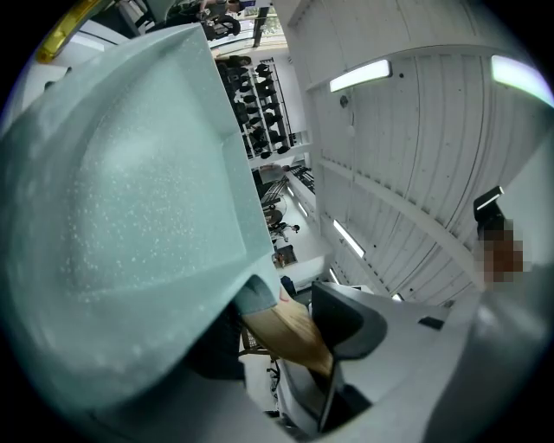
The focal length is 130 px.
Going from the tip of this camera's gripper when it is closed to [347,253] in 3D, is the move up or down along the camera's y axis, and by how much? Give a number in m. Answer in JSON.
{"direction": "down", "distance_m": 0.987}

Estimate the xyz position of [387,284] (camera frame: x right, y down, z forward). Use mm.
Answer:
(2329, 1359, 2148)

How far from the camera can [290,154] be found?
334.2 centimetres

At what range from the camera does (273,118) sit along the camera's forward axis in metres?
2.206

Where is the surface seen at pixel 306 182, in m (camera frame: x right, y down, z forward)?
(1.135, -1.534, 4.997)

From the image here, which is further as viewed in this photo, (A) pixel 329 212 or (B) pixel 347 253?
(A) pixel 329 212

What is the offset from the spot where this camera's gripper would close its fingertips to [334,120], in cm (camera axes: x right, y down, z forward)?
(119.4, -219.5, 215.3)

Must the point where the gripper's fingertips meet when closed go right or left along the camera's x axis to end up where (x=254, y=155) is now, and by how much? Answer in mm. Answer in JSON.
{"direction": "left", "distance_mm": 566}

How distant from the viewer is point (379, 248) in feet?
7.418

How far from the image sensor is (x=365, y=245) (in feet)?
8.931

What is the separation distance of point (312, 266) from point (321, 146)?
4102 millimetres

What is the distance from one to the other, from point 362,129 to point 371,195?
3.895ft

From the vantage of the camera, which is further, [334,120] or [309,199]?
[309,199]

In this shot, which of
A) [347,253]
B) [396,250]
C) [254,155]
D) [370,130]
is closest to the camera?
[370,130]

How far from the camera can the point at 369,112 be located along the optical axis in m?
1.408

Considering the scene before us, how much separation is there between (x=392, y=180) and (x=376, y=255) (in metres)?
1.635

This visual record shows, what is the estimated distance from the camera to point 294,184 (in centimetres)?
498.6

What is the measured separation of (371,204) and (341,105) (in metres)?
1.816

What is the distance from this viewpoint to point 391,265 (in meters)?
1.968

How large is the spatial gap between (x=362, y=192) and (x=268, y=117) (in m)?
2.413

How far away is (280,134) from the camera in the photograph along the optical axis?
2590mm

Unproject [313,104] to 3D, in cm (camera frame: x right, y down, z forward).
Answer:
(88.4, -290.3, 255.2)

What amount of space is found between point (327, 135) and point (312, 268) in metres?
4.514

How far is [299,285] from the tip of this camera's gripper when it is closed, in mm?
6139

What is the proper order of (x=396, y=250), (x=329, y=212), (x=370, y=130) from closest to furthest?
(x=370, y=130) < (x=396, y=250) < (x=329, y=212)

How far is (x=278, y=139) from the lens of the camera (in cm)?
262.4

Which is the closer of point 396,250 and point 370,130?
point 370,130
